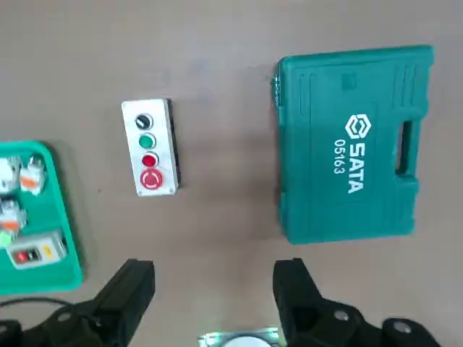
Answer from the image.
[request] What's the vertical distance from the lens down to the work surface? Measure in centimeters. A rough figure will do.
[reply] 55 centimetres.
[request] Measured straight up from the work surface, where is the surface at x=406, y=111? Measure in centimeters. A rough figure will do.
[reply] 7 centimetres.
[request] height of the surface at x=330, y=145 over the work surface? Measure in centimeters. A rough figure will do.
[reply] 7 centimetres.
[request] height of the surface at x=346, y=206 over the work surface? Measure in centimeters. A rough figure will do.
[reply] 7 centimetres.
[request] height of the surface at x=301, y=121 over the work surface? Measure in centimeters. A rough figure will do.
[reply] 7 centimetres.
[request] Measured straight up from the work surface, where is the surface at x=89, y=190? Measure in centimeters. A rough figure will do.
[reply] 0 centimetres.
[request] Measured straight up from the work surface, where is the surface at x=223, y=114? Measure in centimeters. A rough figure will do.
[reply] 0 centimetres.
